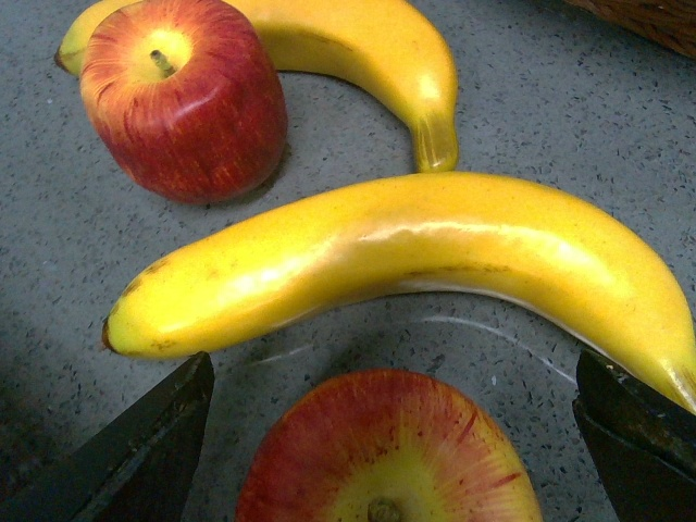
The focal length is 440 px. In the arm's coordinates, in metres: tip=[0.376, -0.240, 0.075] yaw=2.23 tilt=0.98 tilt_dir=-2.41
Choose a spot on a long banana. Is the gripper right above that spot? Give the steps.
Long banana: pixel (402, 256)
Going straight down, the gripper lands at: (385, 358)
Gap right in the image ≈ 0.006 m
Gap up in the image ≈ 0.037 m
Image right, in the arm's axes = (cos(yaw), sin(yaw)) = (cos(2.23), sin(2.23)) = (-0.612, 0.790)
Image up, in the arm's axes = (-sin(yaw), cos(yaw)) = (-0.790, -0.612)
Move = gap right × image right + gap up × image up = 0.006 × (-0.612, 0.790) + 0.037 × (-0.790, -0.612) = (-0.033, -0.018) m
New position = tip + move = (0.376, -0.240) + (-0.033, -0.018) = (0.343, -0.258) m
Distance to move = √((-0.033)² + (-0.018)²) = 0.038 m
Lined up (within 0.02 m)? 0.038 ≥ 0.02, so no
